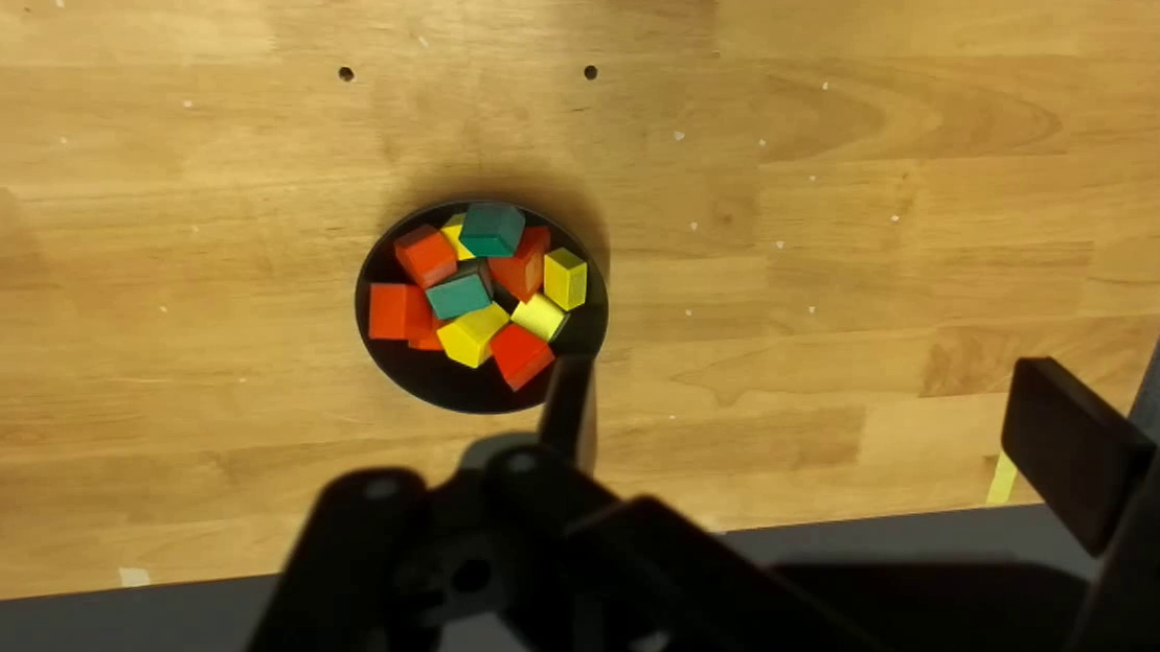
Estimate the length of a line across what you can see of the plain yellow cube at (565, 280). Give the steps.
Real size ≈ 4.3 cm
Opposite edges: (565, 250), (565, 309)
Size in pixels = 309 - 250 = 59 px
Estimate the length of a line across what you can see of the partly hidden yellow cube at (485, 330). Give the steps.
Real size ≈ 5.3 cm
Opposite edges: (447, 354), (508, 317)
Size in pixels = √((508 - 447)² + (354 - 317)²) = 71 px
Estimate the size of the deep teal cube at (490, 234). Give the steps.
Real size ≈ 4.1 cm
Opposite edges: (485, 256), (499, 202)
Size in pixels = √((499 - 485)² + (256 - 202)²) = 56 px
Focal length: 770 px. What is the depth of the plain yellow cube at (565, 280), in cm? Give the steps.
Depth = focal length × real size / size in pixels = 770 × 4.3 / 59 = 56.1 cm
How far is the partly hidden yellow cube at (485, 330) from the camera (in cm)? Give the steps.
Depth = focal length × real size / size in pixels = 770 × 5.3 / 71 = 57.5 cm
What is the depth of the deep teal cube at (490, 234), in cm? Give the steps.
Depth = focal length × real size / size in pixels = 770 × 4.1 / 56 = 56.4 cm
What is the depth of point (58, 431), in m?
0.608
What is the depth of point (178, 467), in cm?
63.9
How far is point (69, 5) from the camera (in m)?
0.466
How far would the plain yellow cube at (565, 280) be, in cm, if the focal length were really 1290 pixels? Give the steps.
Depth = focal length × real size / size in pixels = 1290 × 4.3 / 59 = 94.0 cm
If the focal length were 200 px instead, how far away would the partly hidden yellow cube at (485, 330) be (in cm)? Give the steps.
Depth = focal length × real size / size in pixels = 200 × 5.3 / 71 = 14.9 cm
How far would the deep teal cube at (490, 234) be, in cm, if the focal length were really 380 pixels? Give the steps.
Depth = focal length × real size / size in pixels = 380 × 4.1 / 56 = 27.8 cm
